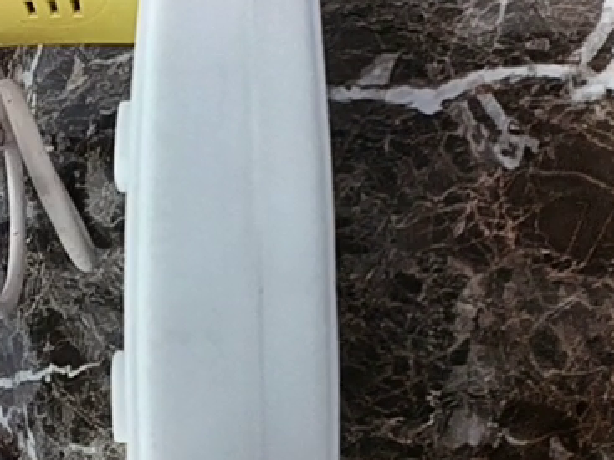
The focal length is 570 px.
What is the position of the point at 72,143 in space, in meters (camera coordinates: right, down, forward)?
(-0.095, -0.036, 0.219)

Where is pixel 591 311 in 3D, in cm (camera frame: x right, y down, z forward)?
(6.6, 1.8, 12.0)

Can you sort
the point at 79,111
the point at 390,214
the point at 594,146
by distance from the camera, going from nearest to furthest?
1. the point at 594,146
2. the point at 390,214
3. the point at 79,111

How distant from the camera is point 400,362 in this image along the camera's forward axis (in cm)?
14.3

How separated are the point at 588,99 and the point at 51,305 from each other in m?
0.208

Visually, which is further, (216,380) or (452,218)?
(452,218)

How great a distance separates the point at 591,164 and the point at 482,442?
0.233 feet

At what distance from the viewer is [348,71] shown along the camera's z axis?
0.515 ft

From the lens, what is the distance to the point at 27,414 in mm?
226

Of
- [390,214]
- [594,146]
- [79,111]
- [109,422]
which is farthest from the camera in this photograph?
[79,111]

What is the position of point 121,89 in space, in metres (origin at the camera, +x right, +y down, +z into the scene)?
(-0.070, -0.054, 0.207)

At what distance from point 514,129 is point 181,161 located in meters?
0.088

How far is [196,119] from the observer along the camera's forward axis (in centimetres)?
8.1

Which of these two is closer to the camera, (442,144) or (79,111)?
(442,144)

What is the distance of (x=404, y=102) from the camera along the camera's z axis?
0.148 meters

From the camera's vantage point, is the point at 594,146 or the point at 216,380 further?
the point at 594,146

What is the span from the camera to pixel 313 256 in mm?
81

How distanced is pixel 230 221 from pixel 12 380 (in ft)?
0.696

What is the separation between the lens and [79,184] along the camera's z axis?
216 mm

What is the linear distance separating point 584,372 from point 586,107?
6.1 centimetres

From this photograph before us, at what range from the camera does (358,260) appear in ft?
0.498

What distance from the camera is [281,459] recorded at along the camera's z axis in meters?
0.073
